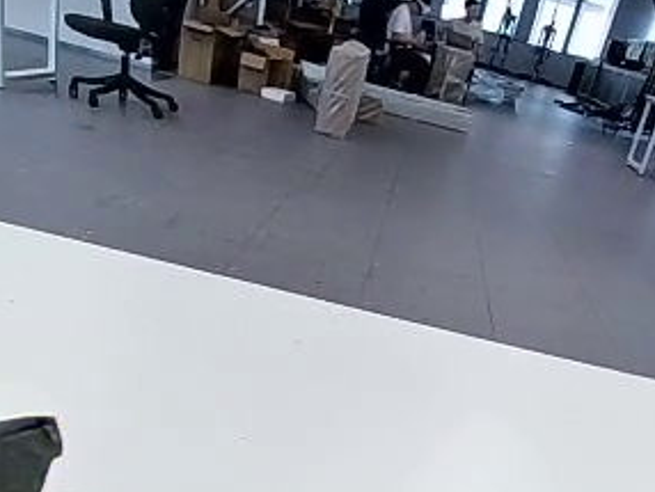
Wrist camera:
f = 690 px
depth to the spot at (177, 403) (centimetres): 31
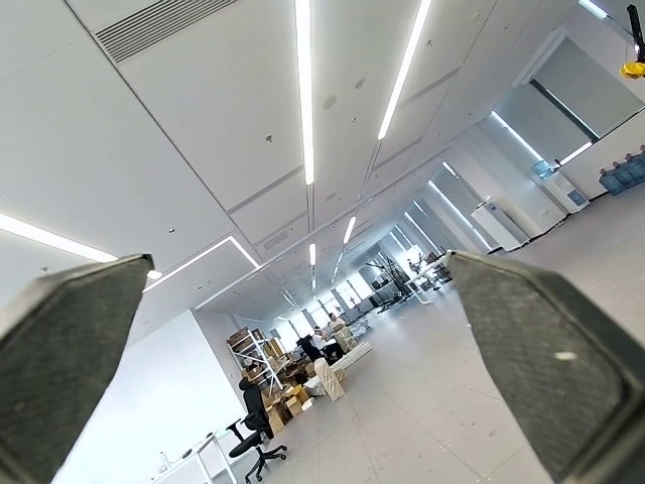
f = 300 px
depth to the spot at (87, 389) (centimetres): 7
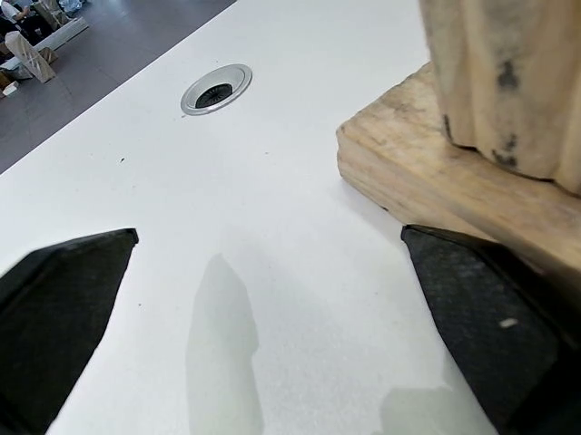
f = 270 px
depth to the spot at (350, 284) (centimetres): 10
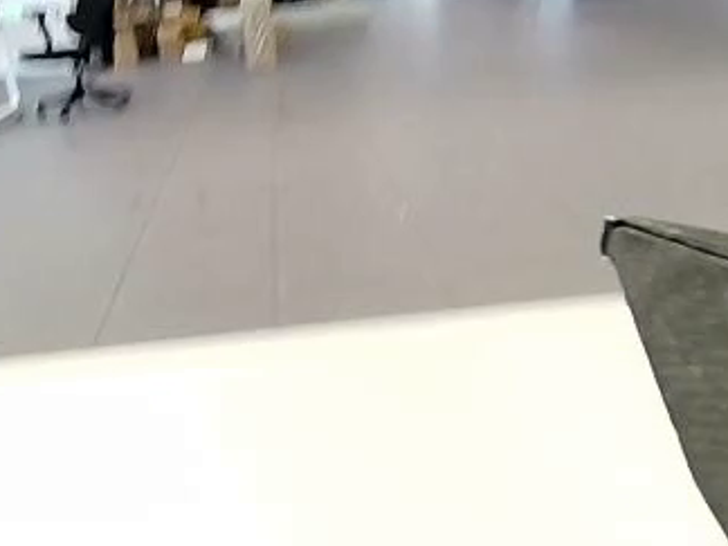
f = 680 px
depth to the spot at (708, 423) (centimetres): 8
